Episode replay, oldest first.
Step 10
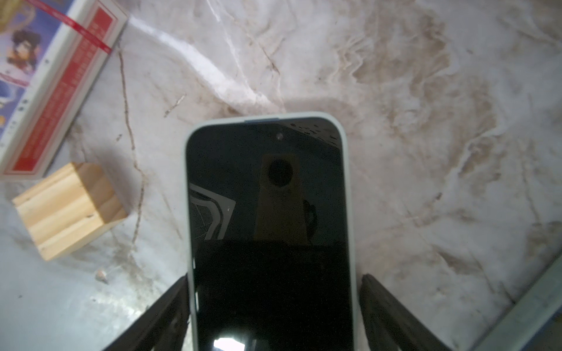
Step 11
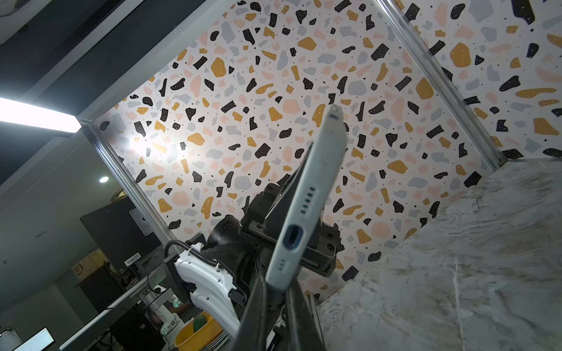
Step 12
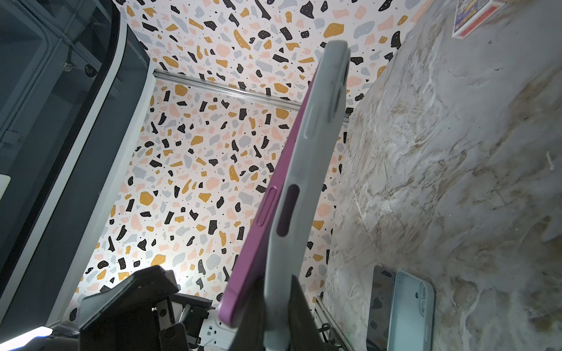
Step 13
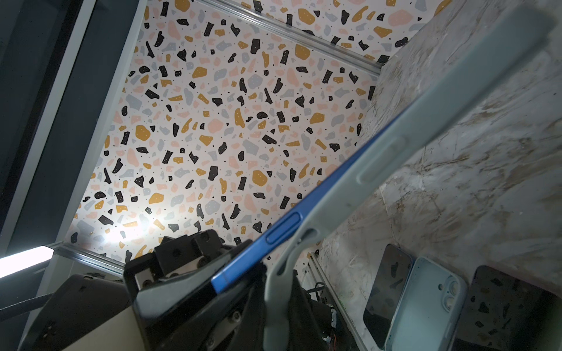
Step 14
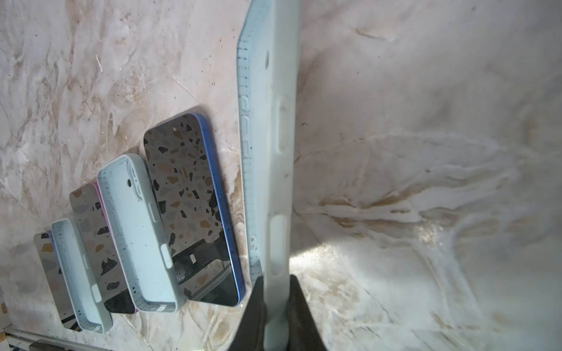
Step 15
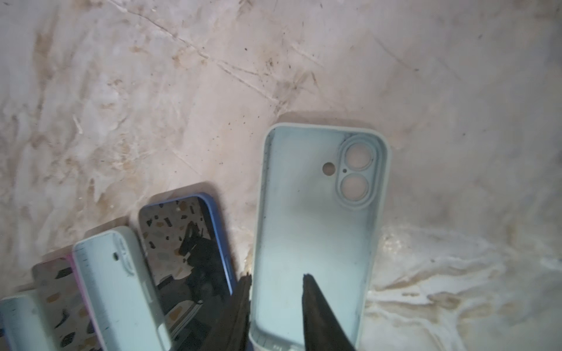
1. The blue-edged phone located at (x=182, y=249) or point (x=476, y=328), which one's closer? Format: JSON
{"estimate": "point (x=476, y=328)"}
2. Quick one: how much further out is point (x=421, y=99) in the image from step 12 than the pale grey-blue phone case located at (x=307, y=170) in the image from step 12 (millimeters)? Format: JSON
{"estimate_mm": 300}
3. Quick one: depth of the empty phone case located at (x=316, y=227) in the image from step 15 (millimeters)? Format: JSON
{"estimate_mm": 131}
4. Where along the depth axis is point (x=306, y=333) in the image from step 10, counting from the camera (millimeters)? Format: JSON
{"estimate_mm": 87}
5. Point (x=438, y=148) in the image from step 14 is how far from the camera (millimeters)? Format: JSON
{"estimate_mm": 98}
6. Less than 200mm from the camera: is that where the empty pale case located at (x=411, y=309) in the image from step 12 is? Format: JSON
{"estimate": false}
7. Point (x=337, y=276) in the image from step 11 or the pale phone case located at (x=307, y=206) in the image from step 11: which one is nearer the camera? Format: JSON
{"estimate": "pale phone case located at (x=307, y=206) in the image from step 11"}
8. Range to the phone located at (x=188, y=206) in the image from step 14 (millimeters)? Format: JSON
{"estimate_mm": 169}
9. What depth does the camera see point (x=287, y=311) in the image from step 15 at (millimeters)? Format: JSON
{"estimate_mm": 143}
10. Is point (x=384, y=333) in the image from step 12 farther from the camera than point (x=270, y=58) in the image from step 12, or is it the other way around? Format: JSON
{"estimate": "point (x=270, y=58) in the image from step 12"}
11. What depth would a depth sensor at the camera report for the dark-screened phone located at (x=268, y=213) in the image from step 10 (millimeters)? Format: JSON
{"estimate_mm": 88}
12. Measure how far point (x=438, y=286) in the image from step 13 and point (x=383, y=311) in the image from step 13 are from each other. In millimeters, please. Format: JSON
{"estimate_mm": 107}
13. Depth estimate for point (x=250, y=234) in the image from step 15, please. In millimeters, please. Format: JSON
{"estimate_mm": 146}
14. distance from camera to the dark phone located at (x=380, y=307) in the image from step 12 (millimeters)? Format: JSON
{"estimate_mm": 359}
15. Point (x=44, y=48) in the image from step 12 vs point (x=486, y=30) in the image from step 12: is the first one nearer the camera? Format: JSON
{"estimate": false}
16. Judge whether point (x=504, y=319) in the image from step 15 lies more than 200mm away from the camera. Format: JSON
{"estimate": false}
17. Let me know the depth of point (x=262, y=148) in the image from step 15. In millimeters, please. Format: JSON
{"estimate_mm": 133}
